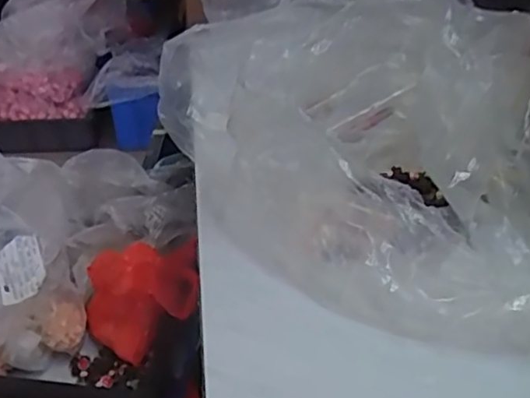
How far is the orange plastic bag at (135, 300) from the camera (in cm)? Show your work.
Endpoints: (138, 241), (138, 364)
True size: about 12.2 cm
Size in the image = 364 - 241 = 123 px
Focal length: about 620 px
Distance from the camera = focal length * true size / size in the image = 620 * 12.2 / 123 = 61.5 cm
